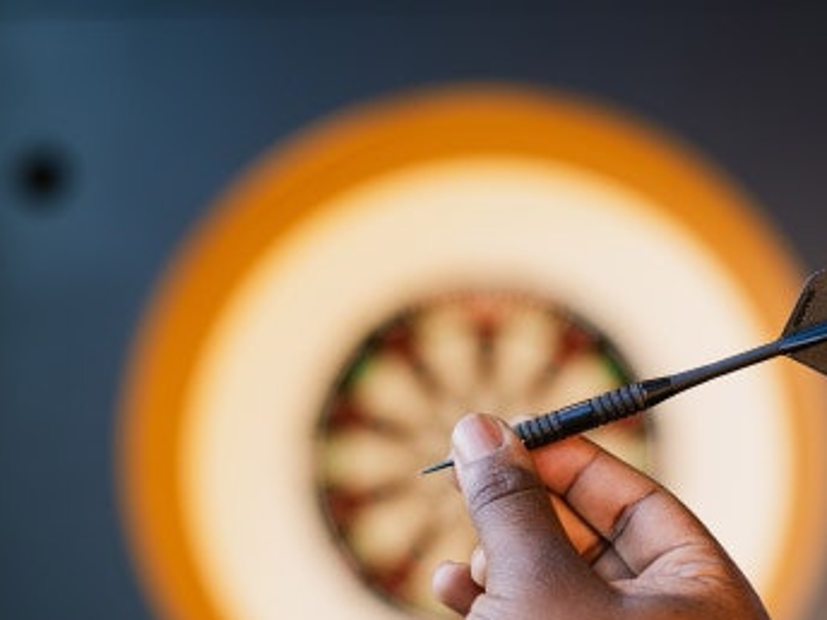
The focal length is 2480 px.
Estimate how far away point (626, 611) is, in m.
0.64
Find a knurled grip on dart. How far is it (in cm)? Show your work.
Pixel: (587, 414)
Endpoints: (520, 436), (664, 380)
Apparent size = sqrt((664 - 520)^2 + (436 - 380)^2) = 155 px
Physical size: about 4.4 cm
Depth = focal length * physical size / apparent size = 2480 * 4.4 / 155 = 70.4 cm
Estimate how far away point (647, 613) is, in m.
0.64
